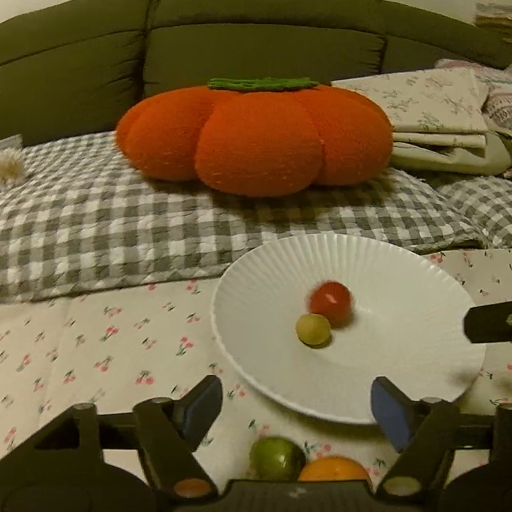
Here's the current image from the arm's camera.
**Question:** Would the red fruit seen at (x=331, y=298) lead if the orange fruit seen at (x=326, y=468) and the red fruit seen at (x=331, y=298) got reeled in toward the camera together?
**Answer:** no

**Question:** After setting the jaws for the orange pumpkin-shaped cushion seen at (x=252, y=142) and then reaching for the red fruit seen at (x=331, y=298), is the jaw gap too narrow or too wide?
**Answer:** too wide

